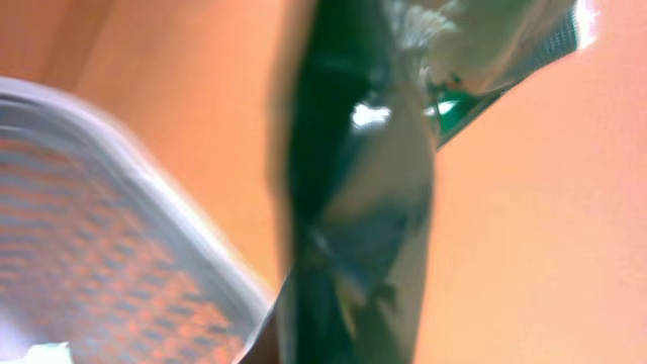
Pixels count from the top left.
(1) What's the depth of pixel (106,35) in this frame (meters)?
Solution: I'd estimate 0.463 meters.
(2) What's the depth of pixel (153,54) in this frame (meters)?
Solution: I'd estimate 0.505 meters.
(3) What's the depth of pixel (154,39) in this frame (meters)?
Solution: I'd estimate 0.493 meters.
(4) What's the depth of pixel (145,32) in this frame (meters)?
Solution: I'd estimate 0.485 meters.
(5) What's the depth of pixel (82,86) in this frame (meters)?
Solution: I'd estimate 0.503 meters.
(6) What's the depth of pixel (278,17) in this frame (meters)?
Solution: I'd estimate 0.459 meters.
